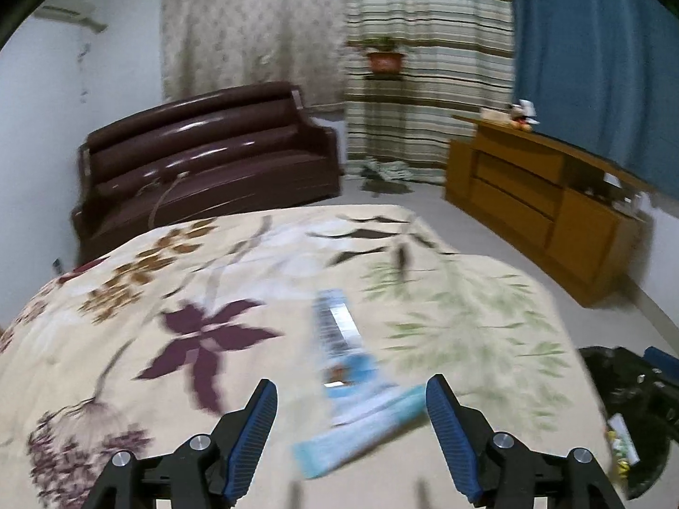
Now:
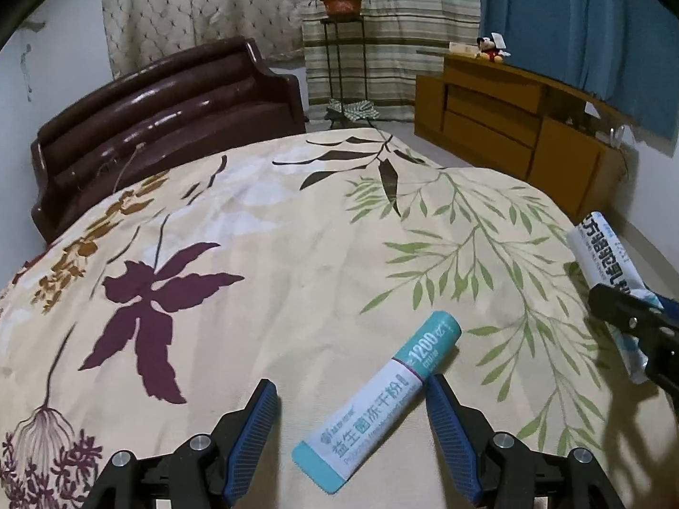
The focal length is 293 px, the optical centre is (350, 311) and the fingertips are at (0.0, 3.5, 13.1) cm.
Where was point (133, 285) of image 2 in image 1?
[188, 323]
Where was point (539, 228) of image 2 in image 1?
[517, 315]
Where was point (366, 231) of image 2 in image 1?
[376, 310]
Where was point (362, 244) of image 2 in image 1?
[372, 320]
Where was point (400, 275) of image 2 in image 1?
[397, 348]
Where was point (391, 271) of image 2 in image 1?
[391, 344]
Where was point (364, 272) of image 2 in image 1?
[371, 342]
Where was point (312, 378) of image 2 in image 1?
[322, 416]
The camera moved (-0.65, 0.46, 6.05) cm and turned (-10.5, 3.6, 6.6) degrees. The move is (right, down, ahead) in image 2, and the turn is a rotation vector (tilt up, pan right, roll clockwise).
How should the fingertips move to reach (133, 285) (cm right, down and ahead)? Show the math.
Same point in image 1: (188, 323)
Lens distortion: too large to triangulate
Estimated depth ≈ 16.9 cm
Right of the camera ≈ -15.8 cm
Down from the camera ≈ -1.9 cm
Offset = (right, down, depth) - fingertips = (-15.8, -1.9, 16.9) - (0.0, 3.5, 13.1) = (-15.8, -5.4, 3.8) cm
Between the fingers? no
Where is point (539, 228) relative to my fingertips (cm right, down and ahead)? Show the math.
Same point in image 1: (517, 315)
Lens distortion: too large to triangulate
Estimated depth ≈ 18.2 cm
Right of the camera ≈ 14.3 cm
Down from the camera ≈ -6.3 cm
Offset = (right, down, depth) - fingertips = (14.3, -6.3, 18.2) - (0.0, 3.5, 13.1) = (14.3, -9.8, 5.1) cm
Between the fingers? no
